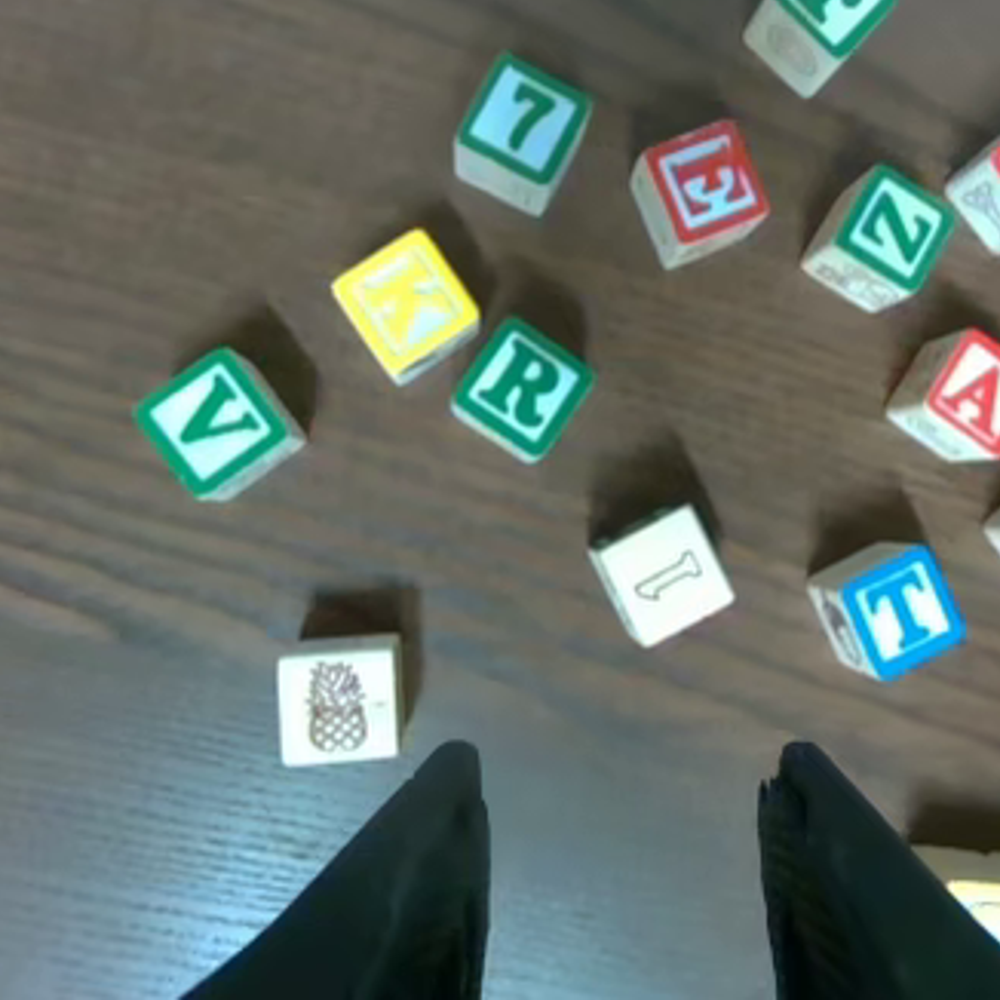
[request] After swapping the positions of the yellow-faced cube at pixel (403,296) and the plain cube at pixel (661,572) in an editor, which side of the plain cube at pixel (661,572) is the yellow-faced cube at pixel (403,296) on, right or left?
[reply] right
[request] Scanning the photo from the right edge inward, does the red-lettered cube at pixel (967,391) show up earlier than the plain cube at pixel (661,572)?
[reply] yes
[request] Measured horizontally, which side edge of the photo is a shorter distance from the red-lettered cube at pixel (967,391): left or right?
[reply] right
